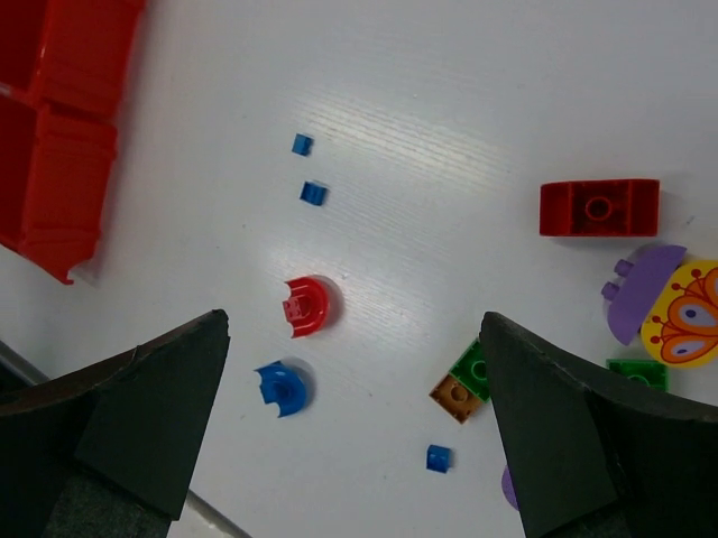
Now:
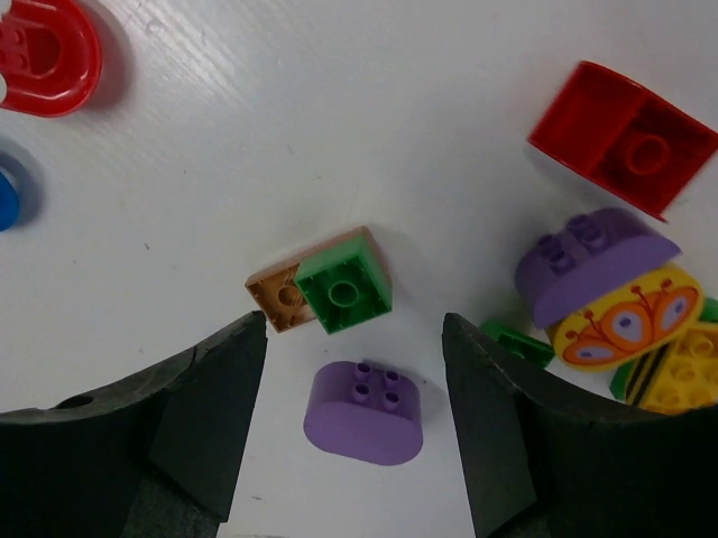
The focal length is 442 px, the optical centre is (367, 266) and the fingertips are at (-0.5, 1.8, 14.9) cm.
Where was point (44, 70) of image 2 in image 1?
[305, 313]
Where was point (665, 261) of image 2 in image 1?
[681, 258]
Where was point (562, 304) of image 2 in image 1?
[629, 318]
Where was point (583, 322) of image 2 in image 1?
[657, 326]
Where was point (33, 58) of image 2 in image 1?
[301, 309]
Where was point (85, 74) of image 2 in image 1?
[322, 310]
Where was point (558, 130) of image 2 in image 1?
[545, 220]
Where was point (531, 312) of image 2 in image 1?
[614, 334]
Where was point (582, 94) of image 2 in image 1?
[547, 199]
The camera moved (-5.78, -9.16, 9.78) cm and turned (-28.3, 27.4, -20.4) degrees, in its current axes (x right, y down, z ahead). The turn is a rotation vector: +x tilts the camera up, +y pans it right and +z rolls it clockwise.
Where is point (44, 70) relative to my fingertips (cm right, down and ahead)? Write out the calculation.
Same point in image 1: (305, 313)
Lens distortion: small
With the camera's turn undone = (305, 313) rotated by (28.3, -27.4, 20.4) degrees = (63, -13)
Shift in y = -13 − 70 = -83 px
Pixels from centre = -13 − 266 = -279 px
Depth = (focal length × move down − pixels from centre × move ahead) / shift = (442 × (-9.16) − (-279) × 9.78) / (-83) = (-4048.72 − (-2728.62)) / (-83) = -1320.1 / (-83) = 15.9 cm
Right of the camera ≈ -11.8 cm
Down from the camera ≈ -7.2 cm
Offset = (right, down, depth) − fingertips = (-11.8, -7.2, 15.9) − (-0.5, 1.8, 14.9) = (-11.3, -9.0, 1.0) cm
Would the fingertips close on that exact spot? no
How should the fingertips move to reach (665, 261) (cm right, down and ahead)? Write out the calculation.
Same point in image 1: (681, 258)
Lens distortion: small
With the camera's turn undone = (681, 258) rotated by (28.3, -27.4, 20.4) degrees = (464, 113)
Shift in x = 464 − 665 = -201 px
Pixels from centre = 464 − 367 = 97 px
Depth = (focal length × move right − pixels from centre × move ahead) / shift = (442 × (-5.78) − 97 × 9.78) / (-201) = (-2554.76 − 948.66) / (-201) = -3503.42 / (-201) = 17.4 cm
Right of the camera ≈ 11.9 cm
Down from the camera ≈ -0.2 cm
Offset = (right, down, depth) − fingertips = (11.9, -0.2, 17.4) − (-0.5, 1.8, 14.9) = (12.4, -2.0, 2.5) cm
Would the fingertips close on that exact spot? no
